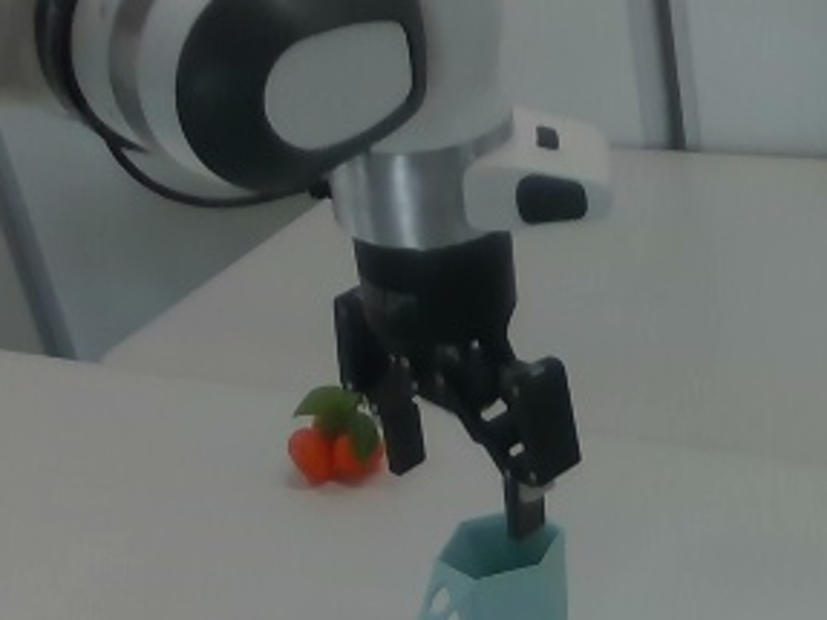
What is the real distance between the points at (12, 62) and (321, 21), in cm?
14.7
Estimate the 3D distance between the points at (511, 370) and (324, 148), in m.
0.168
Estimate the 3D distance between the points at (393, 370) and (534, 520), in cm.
10.3
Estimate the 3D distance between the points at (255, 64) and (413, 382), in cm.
24.5
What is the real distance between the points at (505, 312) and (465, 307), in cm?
2.6
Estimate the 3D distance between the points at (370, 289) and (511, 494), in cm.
12.4
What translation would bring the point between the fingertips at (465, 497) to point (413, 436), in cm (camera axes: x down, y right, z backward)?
-3.3, -2.9, -1.6
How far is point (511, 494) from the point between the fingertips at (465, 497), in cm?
5.9
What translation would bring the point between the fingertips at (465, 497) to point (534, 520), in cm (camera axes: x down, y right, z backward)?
1.2, 3.9, 4.2
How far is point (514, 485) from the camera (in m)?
0.865
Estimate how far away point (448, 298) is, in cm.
80.6
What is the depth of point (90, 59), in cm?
69.2
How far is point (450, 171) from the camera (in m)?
0.764
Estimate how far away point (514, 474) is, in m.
0.854
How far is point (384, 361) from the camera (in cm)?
92.4
